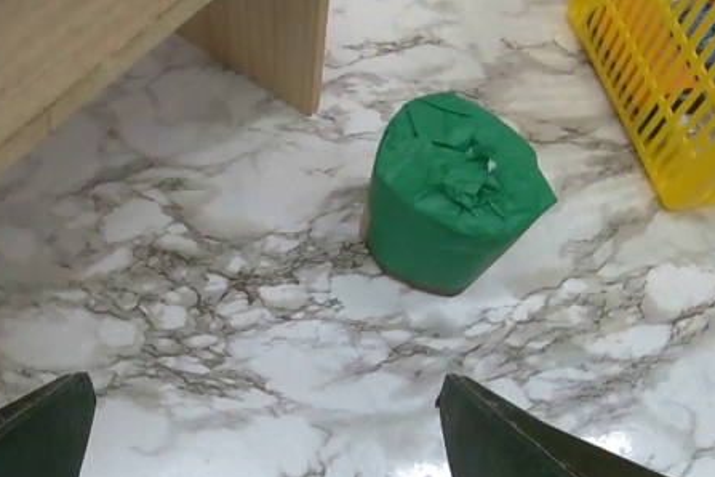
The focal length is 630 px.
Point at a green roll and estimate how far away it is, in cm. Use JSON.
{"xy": [458, 186], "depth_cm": 40.7}
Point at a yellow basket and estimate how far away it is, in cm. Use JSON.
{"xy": [682, 10], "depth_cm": 47.6}
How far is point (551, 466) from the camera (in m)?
0.090
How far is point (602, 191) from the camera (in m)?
0.561
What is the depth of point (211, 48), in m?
0.605
